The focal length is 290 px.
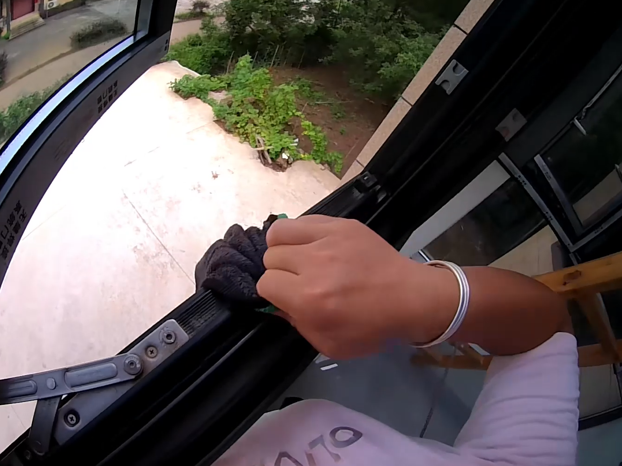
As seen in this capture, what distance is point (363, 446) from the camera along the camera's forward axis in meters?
0.20

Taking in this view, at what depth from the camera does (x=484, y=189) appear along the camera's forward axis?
913 mm

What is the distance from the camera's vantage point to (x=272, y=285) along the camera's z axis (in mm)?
172

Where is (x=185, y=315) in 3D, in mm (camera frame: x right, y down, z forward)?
(-95, 62, 195)

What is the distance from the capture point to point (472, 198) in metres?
0.95

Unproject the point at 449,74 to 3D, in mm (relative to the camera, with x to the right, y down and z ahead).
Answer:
(142, -163, 234)

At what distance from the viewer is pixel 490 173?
2.844 ft

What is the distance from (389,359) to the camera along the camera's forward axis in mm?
1812

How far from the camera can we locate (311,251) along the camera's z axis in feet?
0.56

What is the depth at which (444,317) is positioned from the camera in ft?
0.55

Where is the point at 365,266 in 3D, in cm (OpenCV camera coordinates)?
(3.2, 2.0, 16.5)

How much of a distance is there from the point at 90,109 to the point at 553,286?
0.81 m

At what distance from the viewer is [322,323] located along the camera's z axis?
153 millimetres
